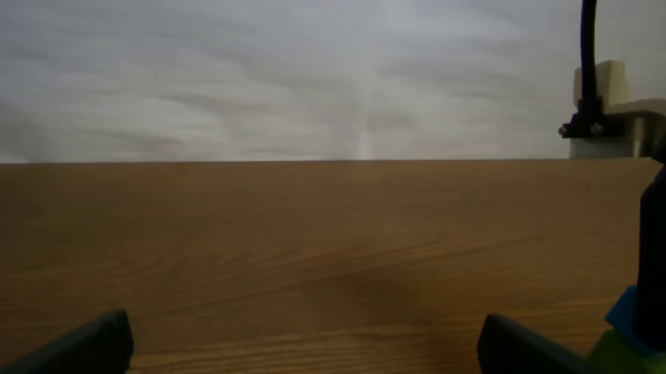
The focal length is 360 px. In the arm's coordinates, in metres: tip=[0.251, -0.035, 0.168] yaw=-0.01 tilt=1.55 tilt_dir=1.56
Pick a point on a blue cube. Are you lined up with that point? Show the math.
Blue cube: pixel (625, 310)
Where the gripper would land if lowered vertically: below the image
Offset right in the image ≈ 0.183 m
Offset up in the image ≈ 0.094 m
Image right, in the arm's axes = (cos(yaw), sin(yaw)) = (cos(-0.01), sin(-0.01)) = (1.000, -0.010)
Image up, in the arm's axes = (-sin(yaw), cos(yaw)) = (0.010, 1.000)
Move = offset right × image right + offset up × image up = 0.183 × (1.000, -0.010) + 0.094 × (0.010, 1.000) = (0.184, 0.092) m
New position = tip + move = (0.251, -0.035) + (0.184, 0.092) = (0.435, 0.057) m
Distance to move = √(0.184² + 0.092²) = 0.206 m
Lined up (within 0.02 m)? 0.206 ≥ 0.02, so no
